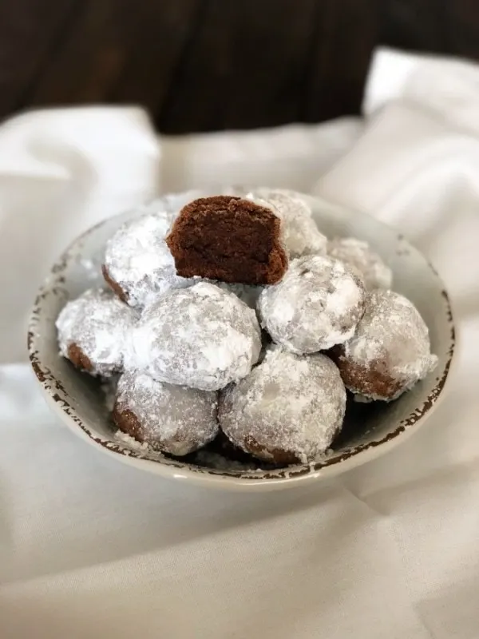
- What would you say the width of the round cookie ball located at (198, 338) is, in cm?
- It's about 4.0 cm across.
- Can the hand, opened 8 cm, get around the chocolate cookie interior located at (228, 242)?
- Yes.
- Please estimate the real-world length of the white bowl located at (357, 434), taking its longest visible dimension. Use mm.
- 145 mm end to end.
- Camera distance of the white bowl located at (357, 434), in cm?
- It's 33.6 cm away.
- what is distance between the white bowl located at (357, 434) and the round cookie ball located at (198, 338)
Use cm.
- I'd say 6.9 cm.
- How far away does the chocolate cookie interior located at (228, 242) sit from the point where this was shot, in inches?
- The chocolate cookie interior located at (228, 242) sits about 12.8 in away.
